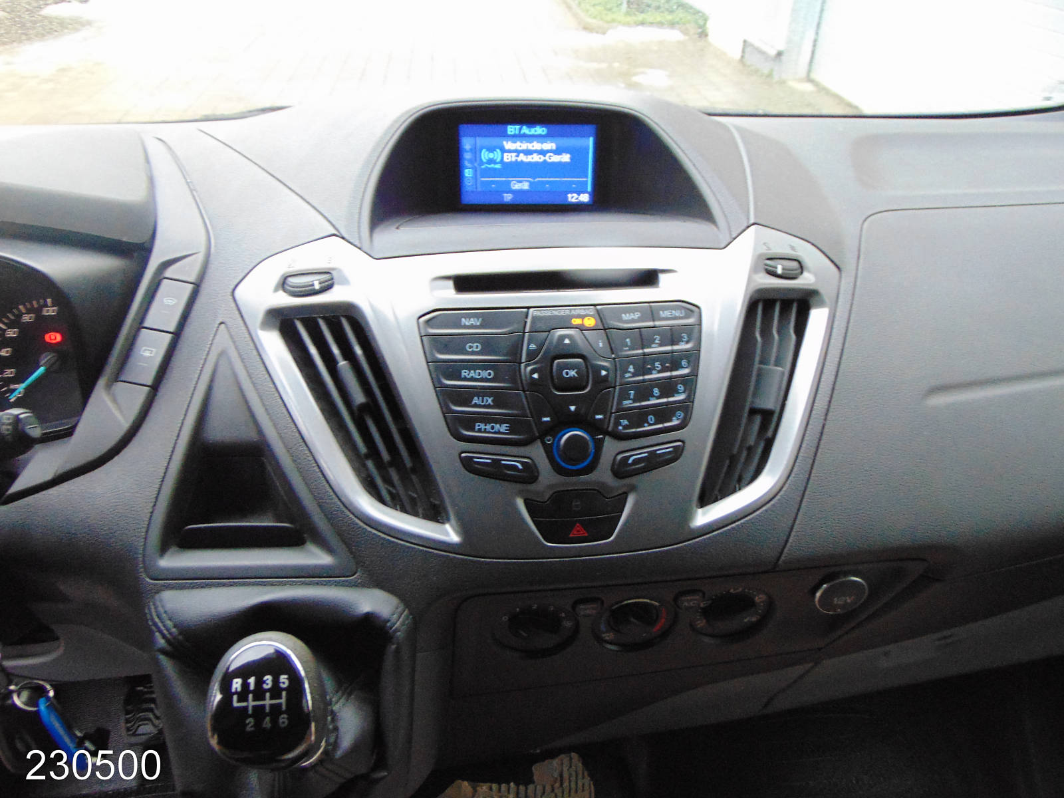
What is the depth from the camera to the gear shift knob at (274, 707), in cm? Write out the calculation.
Edge pixels: (269, 631), (269, 768)
True span across the line of sight: about 7.4 cm
Span in pixels = 768 - 631 = 137 px
Focal length: about 770 px
Depth = focal length * true span / span in pixels = 770 * 7.4 / 137 = 41.6 cm
